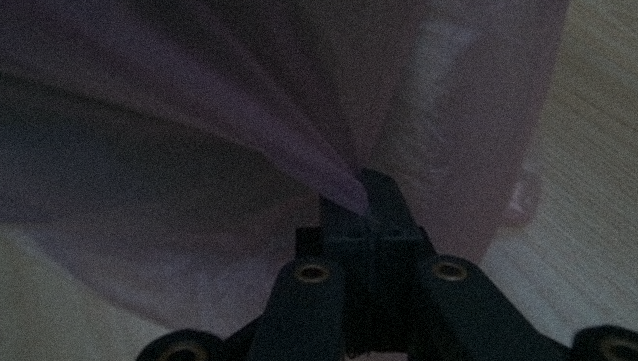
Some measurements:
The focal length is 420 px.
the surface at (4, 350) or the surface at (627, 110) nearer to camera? surface at (4, 350)
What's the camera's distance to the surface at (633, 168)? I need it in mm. 195
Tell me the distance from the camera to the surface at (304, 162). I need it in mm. 116
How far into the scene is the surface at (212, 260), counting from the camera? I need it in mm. 174
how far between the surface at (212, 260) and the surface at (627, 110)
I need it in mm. 216
